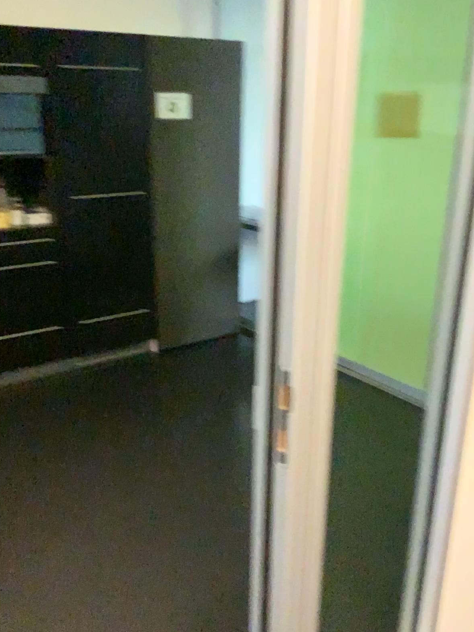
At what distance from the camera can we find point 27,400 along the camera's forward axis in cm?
343

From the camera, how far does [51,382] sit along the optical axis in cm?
362

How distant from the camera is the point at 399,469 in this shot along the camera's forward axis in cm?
285

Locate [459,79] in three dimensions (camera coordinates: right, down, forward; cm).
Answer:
(103, -110, 298)

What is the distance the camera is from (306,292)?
1.04 metres

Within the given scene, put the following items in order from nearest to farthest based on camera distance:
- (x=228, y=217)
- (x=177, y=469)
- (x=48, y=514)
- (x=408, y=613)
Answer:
(x=408, y=613)
(x=48, y=514)
(x=177, y=469)
(x=228, y=217)

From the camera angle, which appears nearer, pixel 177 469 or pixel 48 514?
pixel 48 514

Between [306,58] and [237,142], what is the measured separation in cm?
324

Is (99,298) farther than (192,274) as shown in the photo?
No

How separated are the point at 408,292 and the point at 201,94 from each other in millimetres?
1676

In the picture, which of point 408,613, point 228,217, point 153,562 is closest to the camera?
point 408,613

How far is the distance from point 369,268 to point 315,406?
2.68m

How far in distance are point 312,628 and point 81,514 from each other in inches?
57.9

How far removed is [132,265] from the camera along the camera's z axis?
3.82 meters

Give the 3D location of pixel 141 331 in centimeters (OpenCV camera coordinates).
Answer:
(-60, 10, 395)

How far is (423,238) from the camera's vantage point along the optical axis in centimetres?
338

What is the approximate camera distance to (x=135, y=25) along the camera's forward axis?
4004mm

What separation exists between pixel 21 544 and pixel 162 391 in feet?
4.51

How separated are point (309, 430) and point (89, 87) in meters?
2.82

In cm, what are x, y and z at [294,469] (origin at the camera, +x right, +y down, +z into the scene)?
(10, 28, 114)

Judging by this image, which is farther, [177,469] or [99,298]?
[99,298]

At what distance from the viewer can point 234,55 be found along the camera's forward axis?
3.91 m

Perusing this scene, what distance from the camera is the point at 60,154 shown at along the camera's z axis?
338 cm
